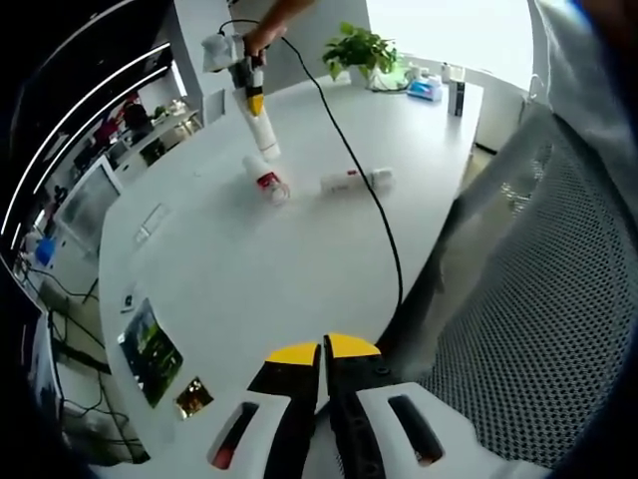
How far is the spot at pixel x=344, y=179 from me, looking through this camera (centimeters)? Roughly 31.6 cm.
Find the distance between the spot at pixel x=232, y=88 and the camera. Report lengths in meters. Looks like 2.160 m.
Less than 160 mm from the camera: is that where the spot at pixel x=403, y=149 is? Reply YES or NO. NO.
